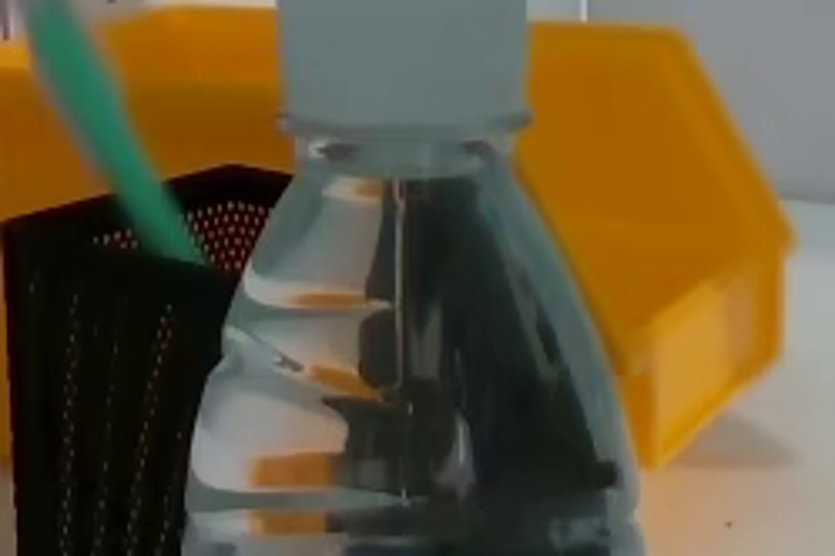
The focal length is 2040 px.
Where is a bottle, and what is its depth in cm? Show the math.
Position in the image: (414, 537)
Endpoints: (209, 385), (611, 385)
Size in pixels = 611 − 209 = 402 px
True size ≈ 5.0 cm
Distance from the camera = focal length × true size / size in pixels = 2040 × 5.0 / 402 = 25.4 cm
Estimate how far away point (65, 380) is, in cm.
41.9
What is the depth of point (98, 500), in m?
0.418
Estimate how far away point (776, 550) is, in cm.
53.0
